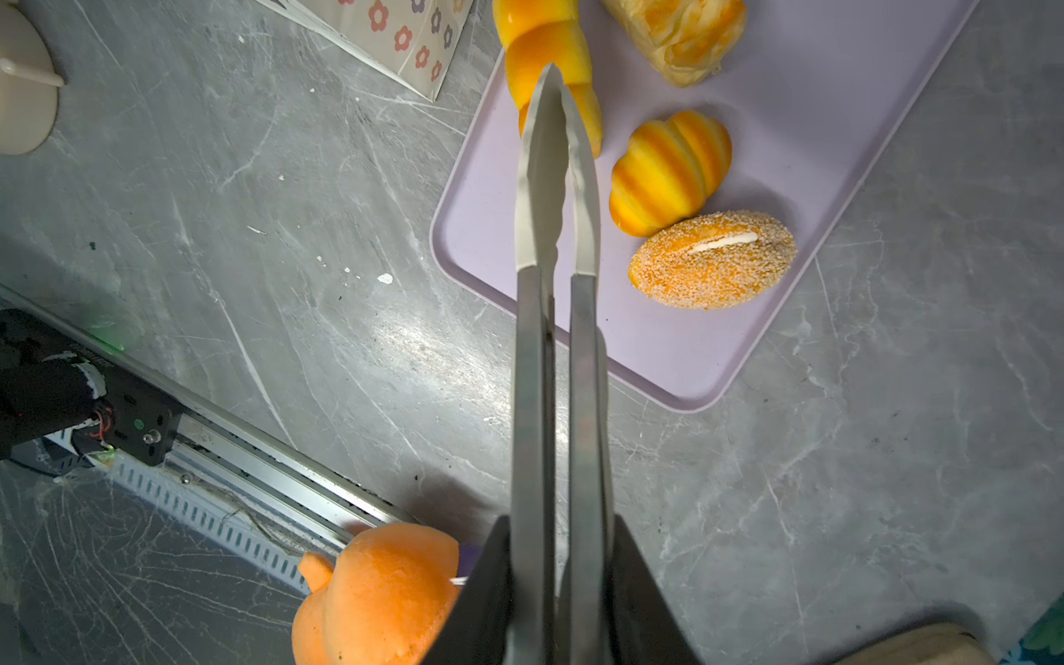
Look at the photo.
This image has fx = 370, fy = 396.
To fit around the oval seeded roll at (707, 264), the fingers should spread 5.9 centimetres.
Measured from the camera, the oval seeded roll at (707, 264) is 24.4 centimetres away.
